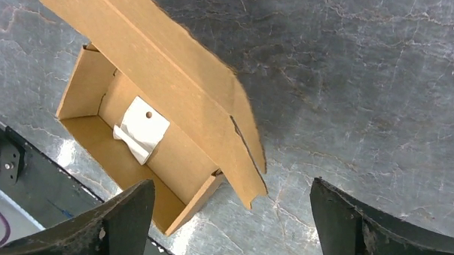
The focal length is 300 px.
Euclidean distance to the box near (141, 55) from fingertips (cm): 12
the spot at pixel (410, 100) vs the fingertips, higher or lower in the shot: higher
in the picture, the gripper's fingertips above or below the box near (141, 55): below
